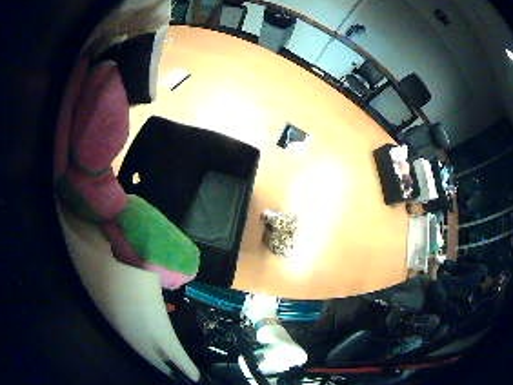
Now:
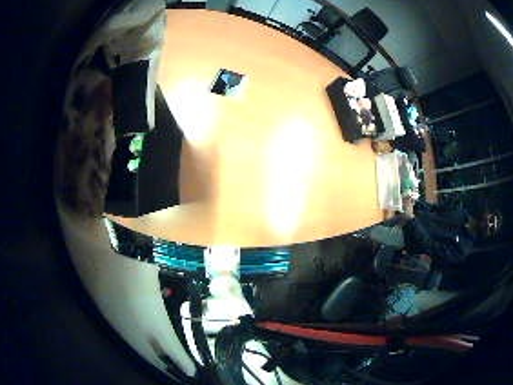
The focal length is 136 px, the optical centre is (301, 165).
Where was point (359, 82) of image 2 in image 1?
[403, 148]
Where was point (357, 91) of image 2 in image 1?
[400, 156]
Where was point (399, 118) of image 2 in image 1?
[433, 183]
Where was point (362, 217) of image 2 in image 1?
[390, 275]
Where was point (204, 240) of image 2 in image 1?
[251, 287]
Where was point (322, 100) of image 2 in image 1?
[368, 162]
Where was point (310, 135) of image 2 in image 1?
[358, 198]
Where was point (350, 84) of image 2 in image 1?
[394, 149]
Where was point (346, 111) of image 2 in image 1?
[390, 177]
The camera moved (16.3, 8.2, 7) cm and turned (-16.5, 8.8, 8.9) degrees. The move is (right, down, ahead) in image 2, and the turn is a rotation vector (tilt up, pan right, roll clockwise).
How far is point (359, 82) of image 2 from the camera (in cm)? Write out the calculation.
Match in image 1: (403, 148)
Lens distortion: too large to triangulate
Estimated depth ≈ 76.9 cm
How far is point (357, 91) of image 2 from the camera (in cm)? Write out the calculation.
Match in image 1: (400, 156)
Lens distortion: too large to triangulate
Estimated depth ≈ 81.5 cm
